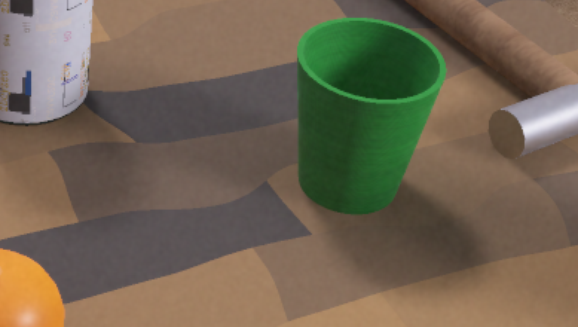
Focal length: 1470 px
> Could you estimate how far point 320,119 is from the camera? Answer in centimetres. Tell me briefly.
Close to 69 cm.
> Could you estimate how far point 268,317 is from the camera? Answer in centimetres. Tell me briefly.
Close to 66 cm.
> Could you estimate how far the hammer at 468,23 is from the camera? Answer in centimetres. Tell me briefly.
Close to 83 cm.
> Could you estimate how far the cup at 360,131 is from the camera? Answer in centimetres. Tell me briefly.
Close to 68 cm.
